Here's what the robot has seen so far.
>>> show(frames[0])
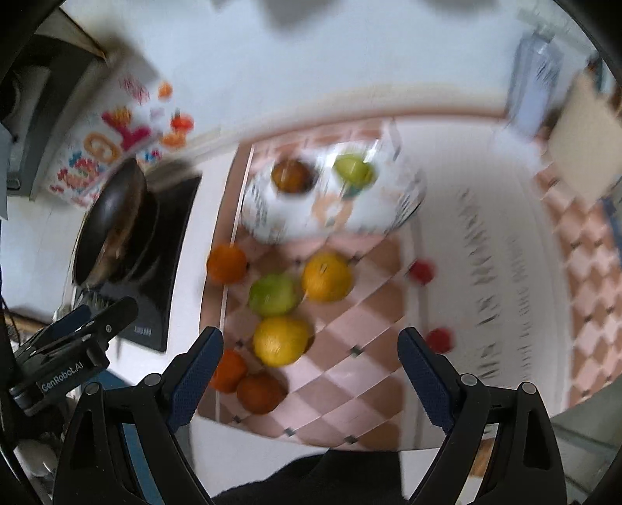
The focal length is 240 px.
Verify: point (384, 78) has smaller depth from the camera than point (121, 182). yes
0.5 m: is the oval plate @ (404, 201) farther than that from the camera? no
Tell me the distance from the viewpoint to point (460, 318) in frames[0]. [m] roughly 0.250 m
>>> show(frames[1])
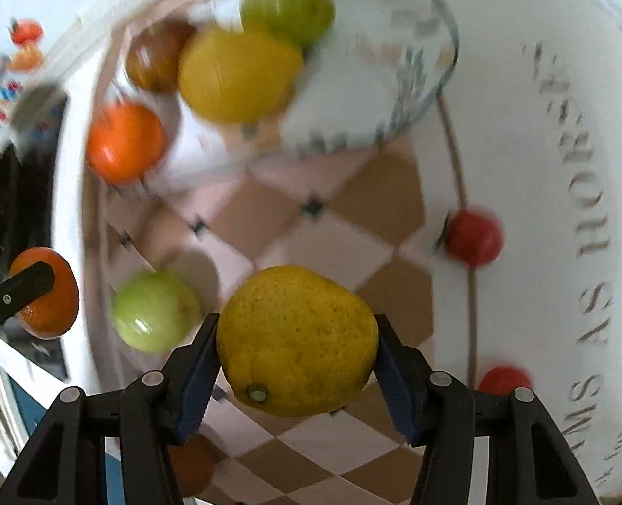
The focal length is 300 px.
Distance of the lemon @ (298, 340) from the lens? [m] roughly 0.082 m
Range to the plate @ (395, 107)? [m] roughly 0.139 m
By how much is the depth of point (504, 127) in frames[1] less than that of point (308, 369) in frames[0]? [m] 0.155 m
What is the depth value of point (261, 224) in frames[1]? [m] roughly 0.181 m
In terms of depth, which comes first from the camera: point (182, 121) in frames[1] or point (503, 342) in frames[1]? point (503, 342) in frames[1]
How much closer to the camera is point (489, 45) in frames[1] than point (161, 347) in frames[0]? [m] 0.240 m
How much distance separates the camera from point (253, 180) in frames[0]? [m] roughly 0.391 m
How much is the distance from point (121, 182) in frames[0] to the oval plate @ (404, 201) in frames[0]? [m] roughly 0.629 m
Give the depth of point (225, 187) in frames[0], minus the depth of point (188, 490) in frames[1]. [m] 0.296 m
